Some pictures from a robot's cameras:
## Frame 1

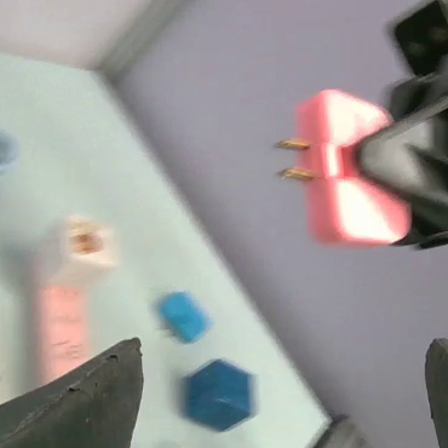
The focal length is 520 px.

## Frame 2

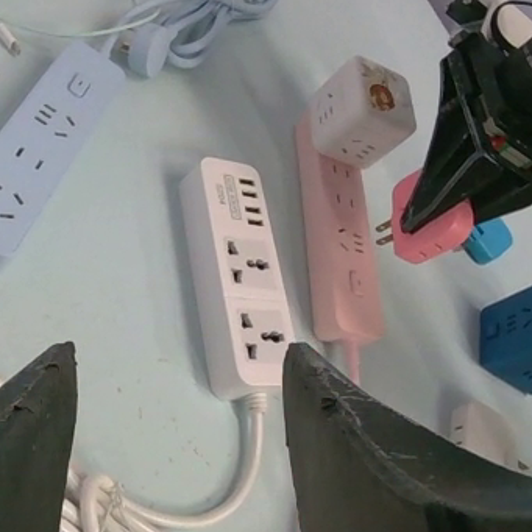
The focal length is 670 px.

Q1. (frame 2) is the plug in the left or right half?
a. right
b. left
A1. a

